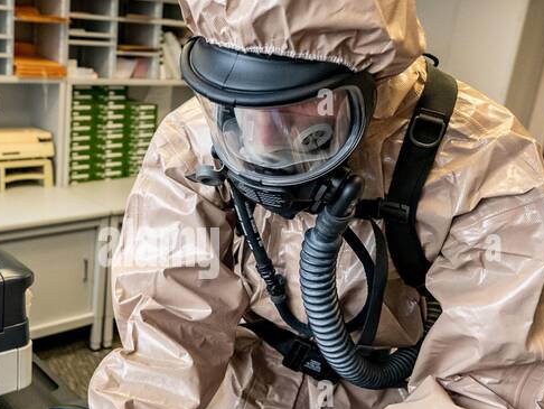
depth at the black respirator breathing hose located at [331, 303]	1.054 m
